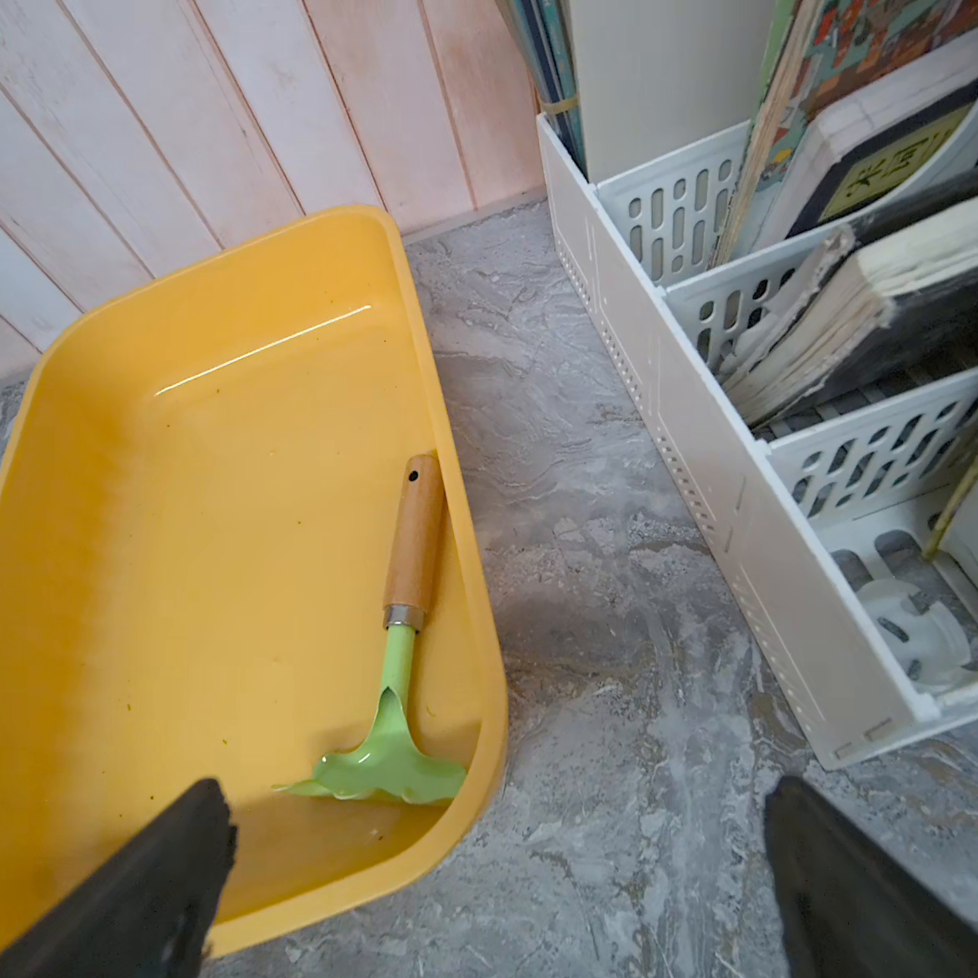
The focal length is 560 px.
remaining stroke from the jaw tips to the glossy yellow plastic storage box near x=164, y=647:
0.18m
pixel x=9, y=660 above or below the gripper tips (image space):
above
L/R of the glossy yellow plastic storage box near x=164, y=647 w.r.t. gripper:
left
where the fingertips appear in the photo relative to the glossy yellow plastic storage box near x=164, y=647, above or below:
below
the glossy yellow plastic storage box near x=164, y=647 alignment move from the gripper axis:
left 0.19m and down 0.12m
